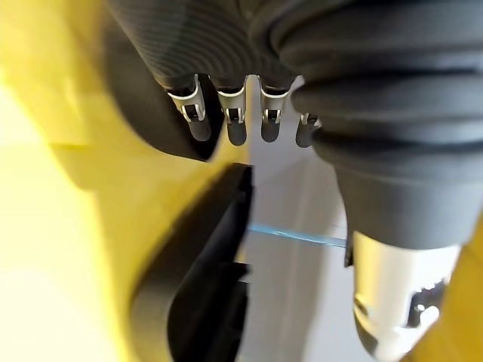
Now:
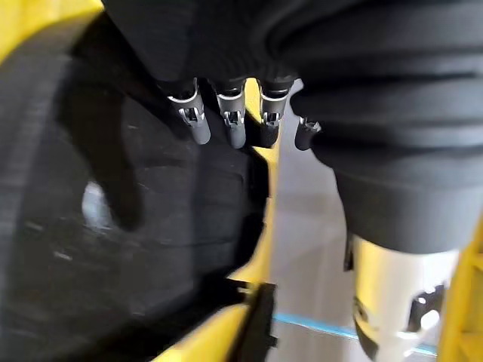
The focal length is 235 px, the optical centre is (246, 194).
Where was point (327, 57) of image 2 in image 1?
on the gripper
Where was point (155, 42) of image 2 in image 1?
on the gripper
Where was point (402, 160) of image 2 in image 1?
on the gripper
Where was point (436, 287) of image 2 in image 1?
on the gripper
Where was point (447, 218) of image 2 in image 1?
on the gripper
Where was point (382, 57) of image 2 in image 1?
on the gripper
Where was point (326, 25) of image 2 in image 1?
on the gripper
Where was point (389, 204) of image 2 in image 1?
on the gripper
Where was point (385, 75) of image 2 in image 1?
on the gripper
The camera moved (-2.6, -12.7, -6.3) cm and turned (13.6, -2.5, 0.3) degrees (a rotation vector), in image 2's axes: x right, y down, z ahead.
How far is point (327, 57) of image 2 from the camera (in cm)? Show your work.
Match in image 1: it moves with the camera, so can't triangulate
Estimated depth ≈ 5.7 cm
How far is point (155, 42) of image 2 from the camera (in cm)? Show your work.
Match in image 1: it moves with the camera, so can't triangulate
Estimated depth ≈ 7.7 cm
